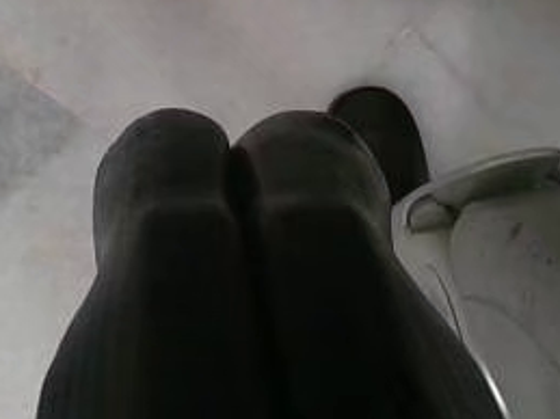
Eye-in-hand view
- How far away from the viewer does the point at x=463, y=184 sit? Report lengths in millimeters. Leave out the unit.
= 298
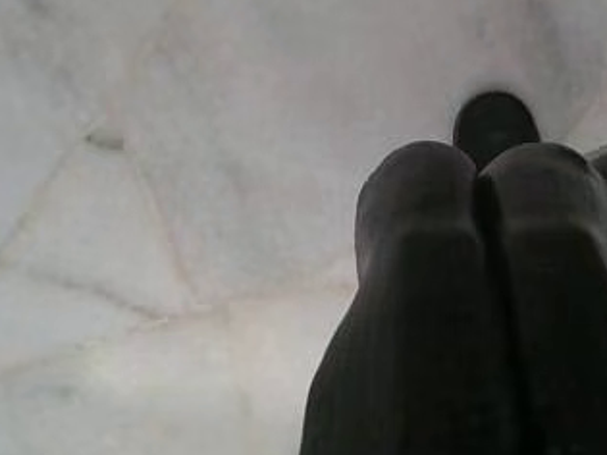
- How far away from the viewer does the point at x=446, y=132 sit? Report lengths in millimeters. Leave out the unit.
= 587
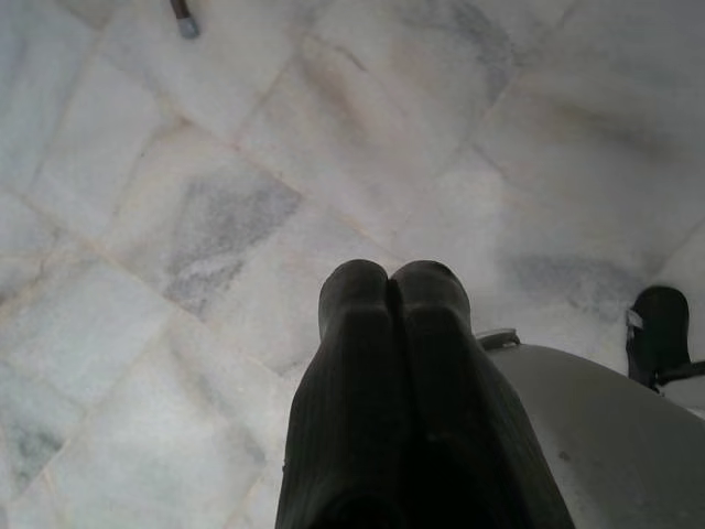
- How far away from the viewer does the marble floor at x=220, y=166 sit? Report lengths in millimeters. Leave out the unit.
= 648
